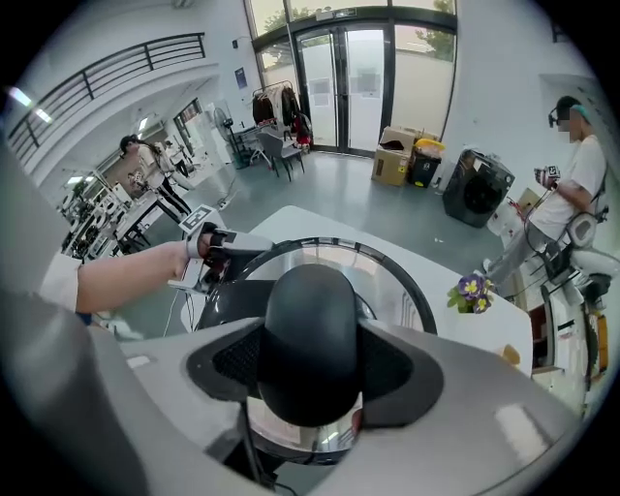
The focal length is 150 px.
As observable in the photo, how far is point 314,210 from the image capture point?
1826mm

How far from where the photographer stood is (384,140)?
5.993 ft

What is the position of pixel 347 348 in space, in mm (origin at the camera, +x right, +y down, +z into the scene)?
(21, 53, 68)

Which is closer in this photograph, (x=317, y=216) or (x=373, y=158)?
(x=317, y=216)

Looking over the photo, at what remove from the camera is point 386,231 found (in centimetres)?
151.2

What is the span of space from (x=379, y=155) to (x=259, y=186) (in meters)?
2.003

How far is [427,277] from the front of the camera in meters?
0.376

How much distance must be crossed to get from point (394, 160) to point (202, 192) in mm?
3707

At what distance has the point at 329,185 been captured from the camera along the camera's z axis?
6.957 ft

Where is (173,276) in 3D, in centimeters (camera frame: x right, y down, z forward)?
(-22.2, 4.5, 18.8)

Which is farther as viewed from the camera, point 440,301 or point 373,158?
point 373,158

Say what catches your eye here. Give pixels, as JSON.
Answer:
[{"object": "person", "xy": [572, 166]}, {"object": "steel lid", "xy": [398, 281]}]

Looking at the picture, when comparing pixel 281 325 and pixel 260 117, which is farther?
pixel 260 117

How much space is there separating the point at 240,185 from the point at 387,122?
9.658ft

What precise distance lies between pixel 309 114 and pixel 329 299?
369.4 centimetres

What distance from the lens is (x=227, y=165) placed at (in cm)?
350.9

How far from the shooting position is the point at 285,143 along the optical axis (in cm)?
234.7

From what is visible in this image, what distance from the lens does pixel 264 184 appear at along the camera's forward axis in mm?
2409
